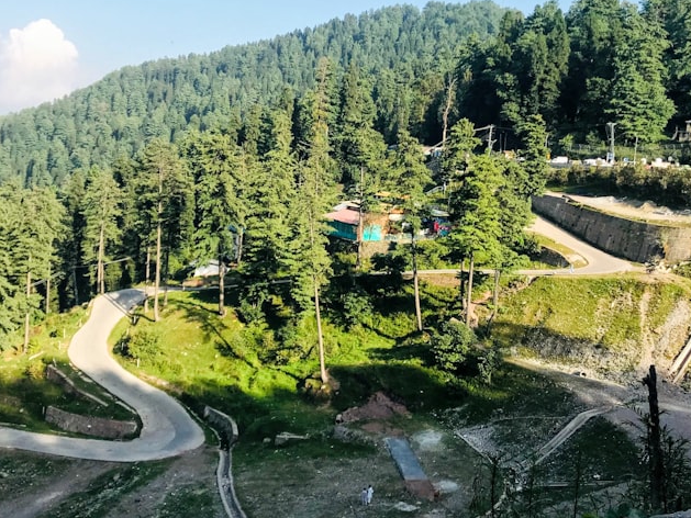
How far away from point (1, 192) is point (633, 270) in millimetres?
50127

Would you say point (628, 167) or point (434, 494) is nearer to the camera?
point (434, 494)

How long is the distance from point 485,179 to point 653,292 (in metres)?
11.9

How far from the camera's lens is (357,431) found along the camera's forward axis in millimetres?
32434

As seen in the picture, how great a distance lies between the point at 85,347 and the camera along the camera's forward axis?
45.2 meters

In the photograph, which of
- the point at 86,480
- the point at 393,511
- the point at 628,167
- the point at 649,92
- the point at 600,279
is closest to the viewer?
the point at 393,511

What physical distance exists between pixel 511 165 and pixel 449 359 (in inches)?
862

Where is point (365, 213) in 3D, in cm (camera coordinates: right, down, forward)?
(159, -375, 5529)

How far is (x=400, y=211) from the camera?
59.3 metres

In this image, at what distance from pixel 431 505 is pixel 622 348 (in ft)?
57.5

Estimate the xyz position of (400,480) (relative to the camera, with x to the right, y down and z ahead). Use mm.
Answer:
(2152, 8751, 26906)

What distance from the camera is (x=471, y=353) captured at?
119 ft

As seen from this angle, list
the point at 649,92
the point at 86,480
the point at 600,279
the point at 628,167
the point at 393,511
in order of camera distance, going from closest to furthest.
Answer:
the point at 393,511 → the point at 86,480 → the point at 600,279 → the point at 628,167 → the point at 649,92

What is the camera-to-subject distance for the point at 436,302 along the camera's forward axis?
45053mm

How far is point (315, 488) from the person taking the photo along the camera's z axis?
26846mm

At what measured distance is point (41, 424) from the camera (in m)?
37.6

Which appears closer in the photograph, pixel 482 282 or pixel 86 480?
pixel 86 480

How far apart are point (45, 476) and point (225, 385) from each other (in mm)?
10910

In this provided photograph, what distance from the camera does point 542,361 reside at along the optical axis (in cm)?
3785

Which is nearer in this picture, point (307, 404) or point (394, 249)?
point (307, 404)

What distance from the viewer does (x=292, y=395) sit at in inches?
1472

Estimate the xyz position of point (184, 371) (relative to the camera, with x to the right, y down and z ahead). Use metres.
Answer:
(-9.86, 6.86, 40.82)

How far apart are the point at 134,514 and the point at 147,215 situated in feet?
95.1
